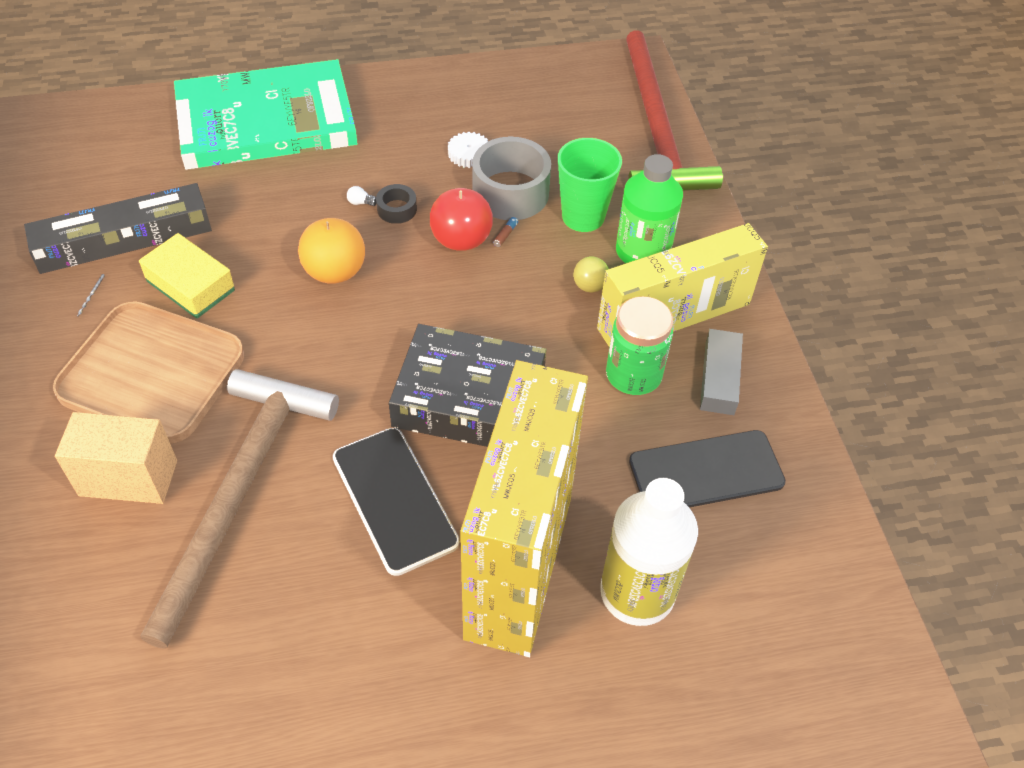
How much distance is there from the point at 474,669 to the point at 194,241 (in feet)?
1.996

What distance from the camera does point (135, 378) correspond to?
109.6cm

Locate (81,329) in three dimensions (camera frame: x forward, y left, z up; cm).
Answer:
(113.7, 46.4, 5.9)

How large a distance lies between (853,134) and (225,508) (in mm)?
2008

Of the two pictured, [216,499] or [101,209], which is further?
[101,209]

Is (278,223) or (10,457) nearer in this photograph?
(10,457)

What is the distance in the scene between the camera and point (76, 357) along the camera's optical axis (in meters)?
1.102

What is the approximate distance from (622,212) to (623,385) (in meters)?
0.211

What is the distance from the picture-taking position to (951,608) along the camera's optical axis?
70.63 inches

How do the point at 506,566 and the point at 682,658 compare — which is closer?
the point at 506,566

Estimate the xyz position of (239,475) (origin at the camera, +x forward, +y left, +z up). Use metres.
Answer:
(1.005, 0.259, -0.087)

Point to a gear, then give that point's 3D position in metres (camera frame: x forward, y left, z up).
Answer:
(465,148), at (1.307, 0.058, 0.292)

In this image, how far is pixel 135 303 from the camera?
1.146 metres

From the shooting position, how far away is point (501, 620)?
2.900ft

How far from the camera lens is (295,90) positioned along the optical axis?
1.349m

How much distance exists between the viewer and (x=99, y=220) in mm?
1182

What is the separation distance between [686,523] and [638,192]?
0.427 meters

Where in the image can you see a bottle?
[649, 211]

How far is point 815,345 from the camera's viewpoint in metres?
2.129
